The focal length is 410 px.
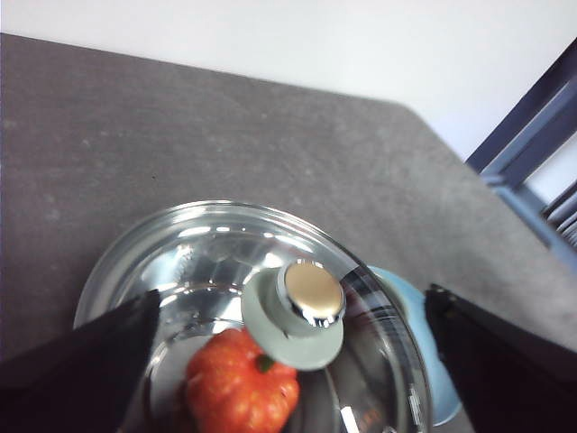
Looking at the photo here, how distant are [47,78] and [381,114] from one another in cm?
72.0

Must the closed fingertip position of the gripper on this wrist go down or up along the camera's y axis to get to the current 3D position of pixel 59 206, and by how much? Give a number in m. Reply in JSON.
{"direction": "up", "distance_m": 0.038}

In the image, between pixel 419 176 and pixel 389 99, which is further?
pixel 389 99

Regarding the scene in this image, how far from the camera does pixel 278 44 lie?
2.627 feet

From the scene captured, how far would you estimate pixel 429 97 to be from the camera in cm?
112.3

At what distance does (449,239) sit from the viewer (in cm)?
74.1

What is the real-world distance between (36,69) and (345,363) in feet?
1.814

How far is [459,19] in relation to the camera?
94.7 centimetres

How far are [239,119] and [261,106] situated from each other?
0.269ft

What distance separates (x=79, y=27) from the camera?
61.2cm

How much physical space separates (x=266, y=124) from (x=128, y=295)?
51.1 cm

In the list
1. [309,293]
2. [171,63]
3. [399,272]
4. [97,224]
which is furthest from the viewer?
[171,63]

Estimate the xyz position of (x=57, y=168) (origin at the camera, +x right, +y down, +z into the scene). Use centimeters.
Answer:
(-26.8, -5.5, 46.4)

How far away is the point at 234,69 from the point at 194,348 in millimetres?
608

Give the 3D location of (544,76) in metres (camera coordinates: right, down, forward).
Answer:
(0.748, -0.424, 1.237)

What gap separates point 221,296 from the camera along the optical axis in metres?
0.352

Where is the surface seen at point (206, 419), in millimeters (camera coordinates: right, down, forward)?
(-59, 135, 273)

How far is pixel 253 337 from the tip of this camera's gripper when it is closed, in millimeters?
114

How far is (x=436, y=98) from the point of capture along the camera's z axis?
113.8 centimetres

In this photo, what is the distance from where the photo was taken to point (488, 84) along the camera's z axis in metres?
1.168

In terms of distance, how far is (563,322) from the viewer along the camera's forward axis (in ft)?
2.350

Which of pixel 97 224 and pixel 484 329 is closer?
pixel 484 329

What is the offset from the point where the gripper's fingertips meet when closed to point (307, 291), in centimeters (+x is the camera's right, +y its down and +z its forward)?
(0.7, 1.7, 10.4)

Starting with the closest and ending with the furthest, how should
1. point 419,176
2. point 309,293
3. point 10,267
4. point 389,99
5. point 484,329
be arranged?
1. point 484,329
2. point 309,293
3. point 10,267
4. point 419,176
5. point 389,99

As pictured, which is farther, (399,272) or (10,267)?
(399,272)

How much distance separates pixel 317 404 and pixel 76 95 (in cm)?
50.1

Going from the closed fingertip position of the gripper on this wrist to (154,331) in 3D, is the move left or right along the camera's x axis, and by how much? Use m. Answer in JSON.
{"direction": "left", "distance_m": 0.043}
